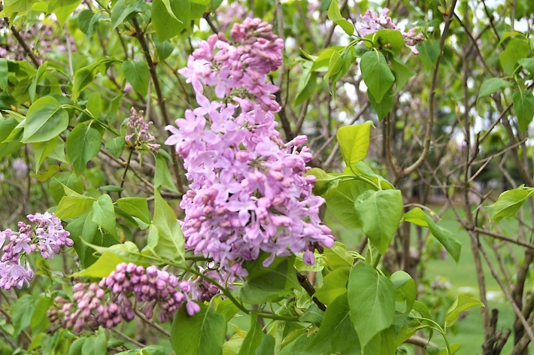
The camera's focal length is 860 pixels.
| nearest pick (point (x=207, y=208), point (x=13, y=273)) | Point (x=207, y=208) |
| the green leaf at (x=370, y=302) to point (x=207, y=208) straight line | 13cm |
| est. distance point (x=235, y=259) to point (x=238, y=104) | 11cm |
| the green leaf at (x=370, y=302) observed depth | 61cm |
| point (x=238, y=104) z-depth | 62cm |
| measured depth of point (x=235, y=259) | 61cm |
